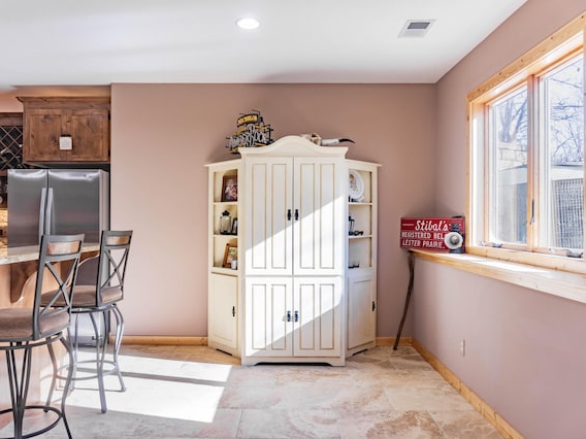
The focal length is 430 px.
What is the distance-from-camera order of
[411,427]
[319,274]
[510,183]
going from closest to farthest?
[411,427]
[510,183]
[319,274]

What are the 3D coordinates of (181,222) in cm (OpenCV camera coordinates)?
(-116, 3, 444)

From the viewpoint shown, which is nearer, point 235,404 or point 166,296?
point 235,404

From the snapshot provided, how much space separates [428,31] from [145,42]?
2.20 metres

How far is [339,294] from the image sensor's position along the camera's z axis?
3.88 m

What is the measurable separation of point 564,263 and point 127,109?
4.04 meters

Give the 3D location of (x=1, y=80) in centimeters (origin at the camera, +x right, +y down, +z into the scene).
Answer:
(-297, -142, 432)

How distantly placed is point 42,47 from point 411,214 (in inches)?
145

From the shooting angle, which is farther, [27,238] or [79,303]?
[27,238]

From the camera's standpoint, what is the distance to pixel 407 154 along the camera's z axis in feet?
14.8

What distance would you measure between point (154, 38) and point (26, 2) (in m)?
0.89

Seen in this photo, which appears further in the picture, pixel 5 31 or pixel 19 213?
pixel 19 213

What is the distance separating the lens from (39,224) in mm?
4081

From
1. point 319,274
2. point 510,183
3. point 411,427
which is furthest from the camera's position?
point 319,274

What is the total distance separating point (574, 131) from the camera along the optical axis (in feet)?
8.07

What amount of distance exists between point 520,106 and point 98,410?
3564mm

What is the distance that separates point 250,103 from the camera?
4462 mm

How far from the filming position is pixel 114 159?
14.5 feet

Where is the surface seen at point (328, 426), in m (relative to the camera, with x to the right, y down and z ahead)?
(0.22, 1.29, 2.70)

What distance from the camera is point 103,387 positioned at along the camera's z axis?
2970 millimetres

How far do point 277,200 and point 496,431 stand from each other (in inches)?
92.1

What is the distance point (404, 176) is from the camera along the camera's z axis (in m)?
4.49

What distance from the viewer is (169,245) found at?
14.5 feet
